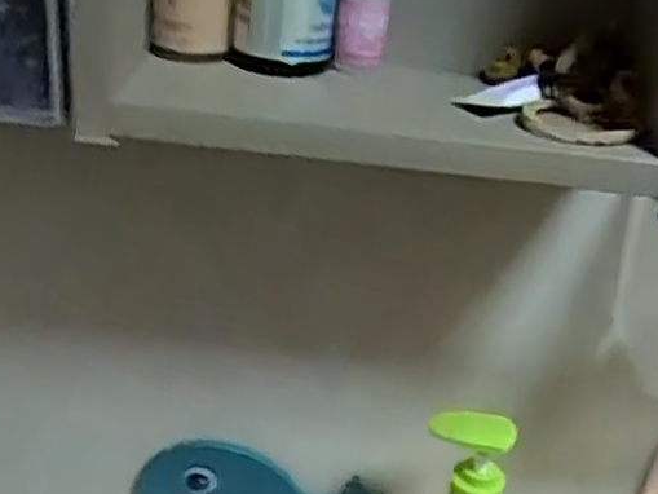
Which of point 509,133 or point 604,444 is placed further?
point 604,444

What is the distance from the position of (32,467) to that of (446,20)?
402mm

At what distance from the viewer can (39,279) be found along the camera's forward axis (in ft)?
1.767

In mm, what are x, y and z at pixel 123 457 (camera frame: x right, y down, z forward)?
(-142, 145, 612)

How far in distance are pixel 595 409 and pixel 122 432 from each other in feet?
1.028

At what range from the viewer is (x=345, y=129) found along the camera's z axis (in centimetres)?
35.7

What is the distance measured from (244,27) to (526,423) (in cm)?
31.9

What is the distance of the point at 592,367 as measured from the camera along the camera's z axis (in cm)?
54.1

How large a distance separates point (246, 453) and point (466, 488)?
0.150m

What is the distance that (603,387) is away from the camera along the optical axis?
1.803 ft

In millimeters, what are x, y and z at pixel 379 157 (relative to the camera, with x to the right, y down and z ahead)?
(20, -35, 360)

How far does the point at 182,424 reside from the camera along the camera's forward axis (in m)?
0.597

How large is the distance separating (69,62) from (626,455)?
42.5cm

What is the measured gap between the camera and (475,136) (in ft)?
1.219

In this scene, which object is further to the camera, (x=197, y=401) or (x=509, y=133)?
(x=197, y=401)

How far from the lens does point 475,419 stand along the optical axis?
0.481m

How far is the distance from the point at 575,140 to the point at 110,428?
14.93 inches

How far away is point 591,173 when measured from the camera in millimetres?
367

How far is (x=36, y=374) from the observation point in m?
0.582

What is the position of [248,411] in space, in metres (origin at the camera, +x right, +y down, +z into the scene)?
(-0.053, 0.108, 0.585)
